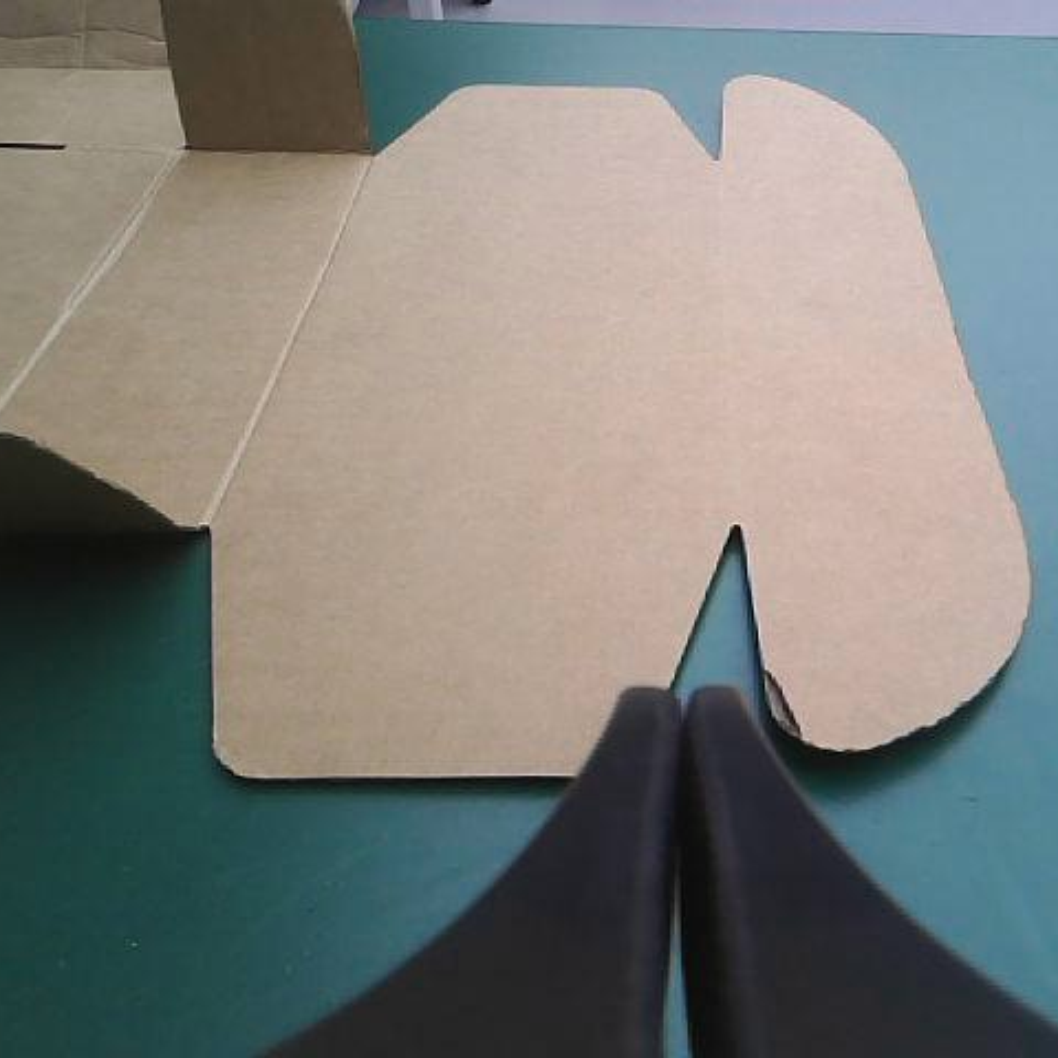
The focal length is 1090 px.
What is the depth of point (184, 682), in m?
0.323
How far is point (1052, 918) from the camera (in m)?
0.281
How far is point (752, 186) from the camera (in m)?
0.561
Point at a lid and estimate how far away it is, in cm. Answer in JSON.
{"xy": [629, 375], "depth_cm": 43.9}
